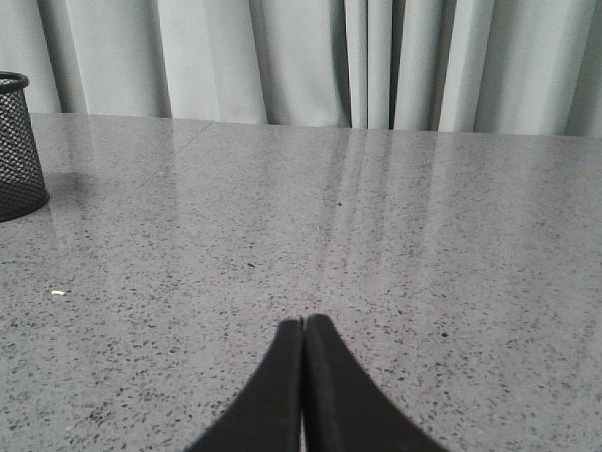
The real-world distance between pixel <235, 316> and pixel <528, 399> is approximately 148 mm.
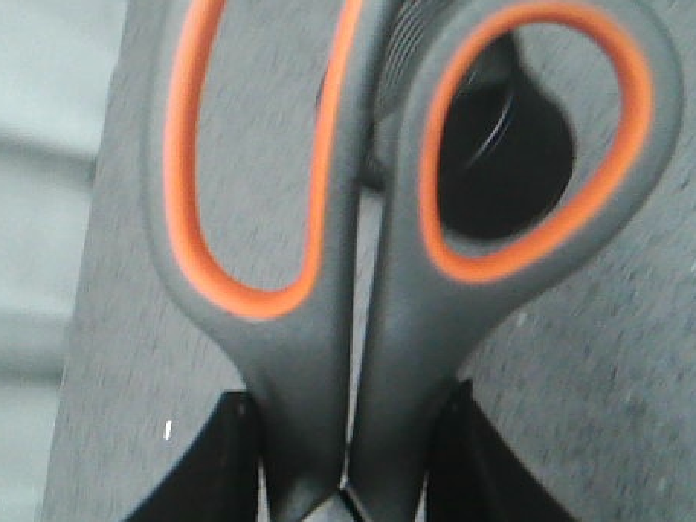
The real-world distance between pixel <234, 359> and pixel <609, 481> is approximately 253 mm.
